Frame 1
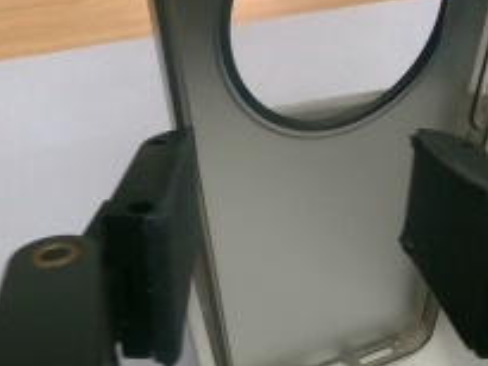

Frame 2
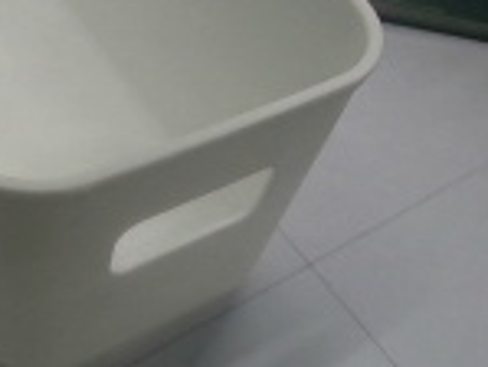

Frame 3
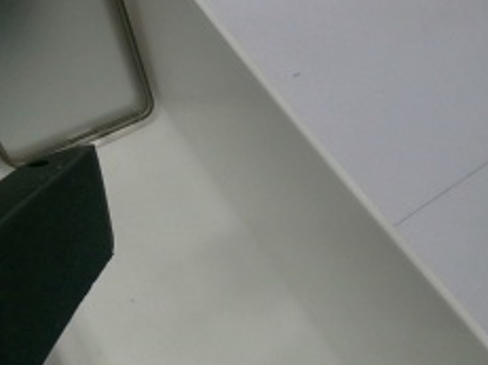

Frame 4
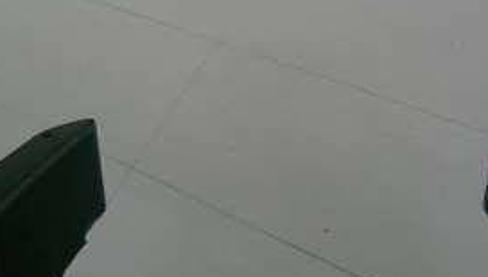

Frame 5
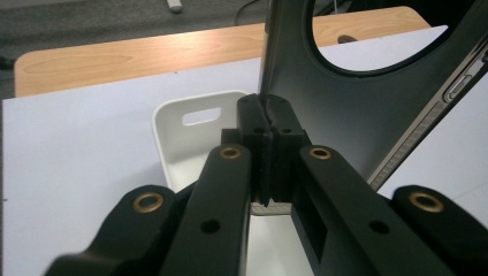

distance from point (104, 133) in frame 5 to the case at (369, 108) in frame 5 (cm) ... 28
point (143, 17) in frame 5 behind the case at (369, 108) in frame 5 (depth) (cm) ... 115
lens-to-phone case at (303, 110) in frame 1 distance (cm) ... 13
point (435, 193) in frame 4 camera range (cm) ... 18
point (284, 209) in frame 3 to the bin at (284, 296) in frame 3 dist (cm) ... 5
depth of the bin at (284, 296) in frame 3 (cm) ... 21
